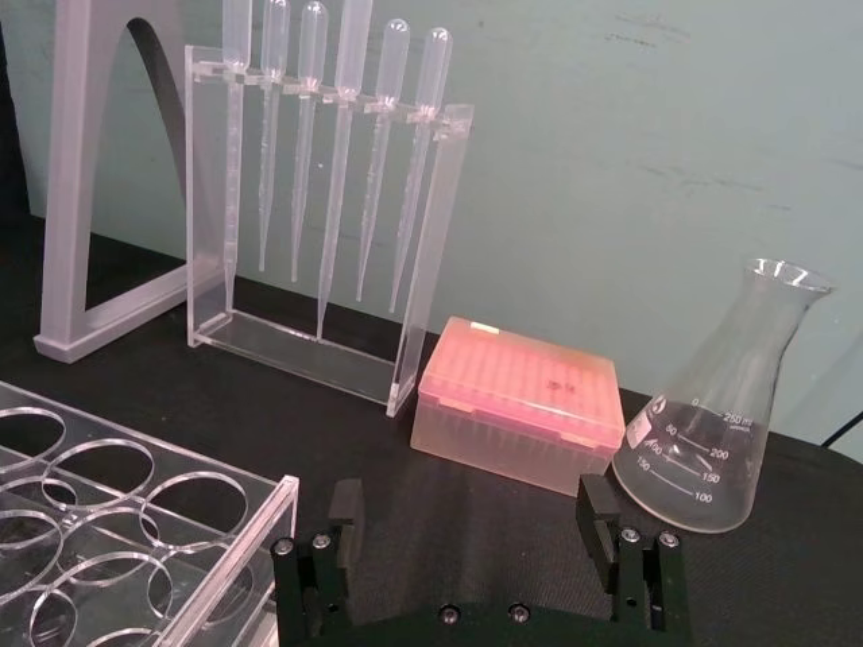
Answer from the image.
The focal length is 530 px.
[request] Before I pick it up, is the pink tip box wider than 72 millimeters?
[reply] yes
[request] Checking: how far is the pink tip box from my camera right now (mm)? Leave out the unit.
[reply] 293
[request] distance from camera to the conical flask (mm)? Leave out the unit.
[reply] 287
